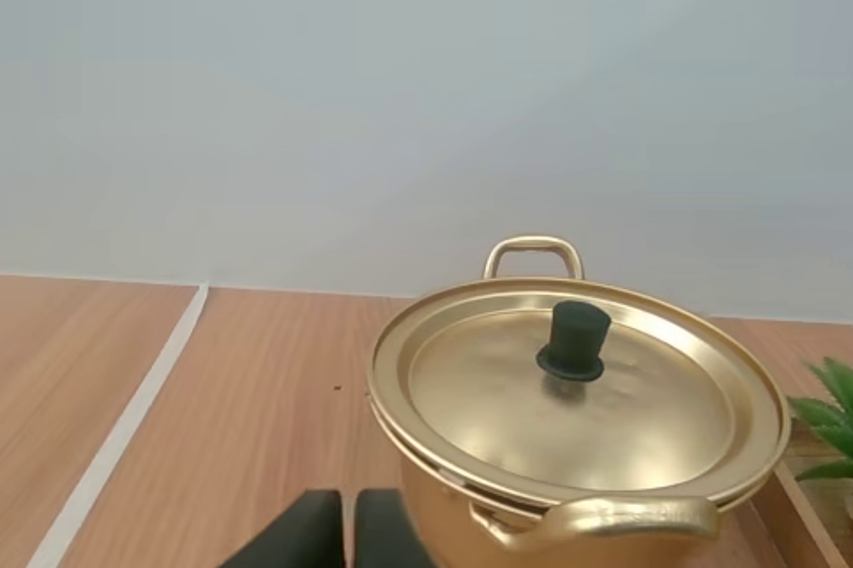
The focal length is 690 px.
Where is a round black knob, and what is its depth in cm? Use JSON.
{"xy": [580, 325], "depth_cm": 26.9}
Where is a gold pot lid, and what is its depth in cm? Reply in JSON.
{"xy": [481, 383], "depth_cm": 27.6}
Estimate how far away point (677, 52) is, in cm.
40.3
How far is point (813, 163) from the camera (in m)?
0.44
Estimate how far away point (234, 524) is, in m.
0.30
